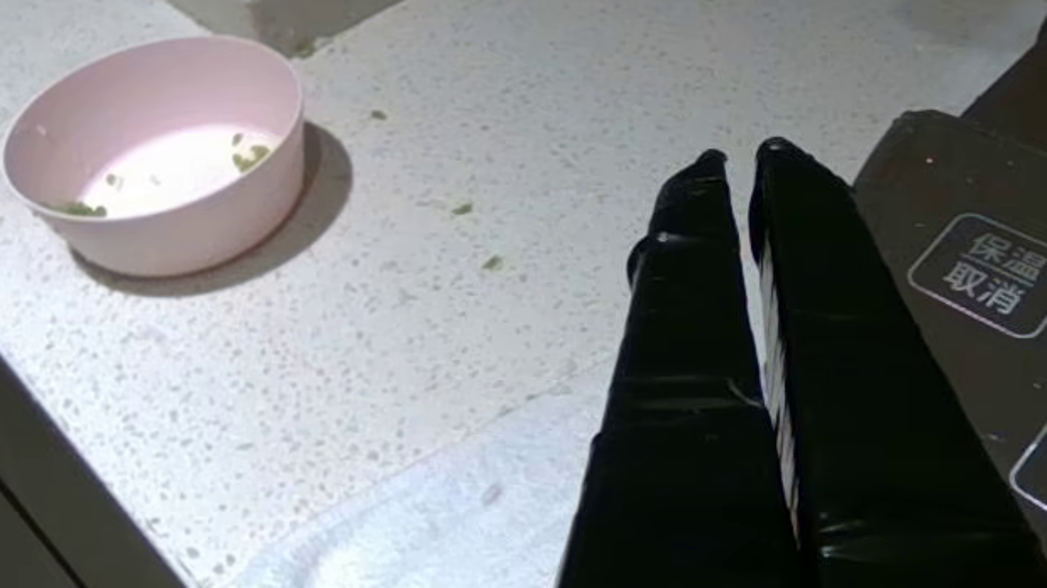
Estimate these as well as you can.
**Question:** Does the pale pink bowl measure less than 6.2 cm from side to side?
**Answer:** No

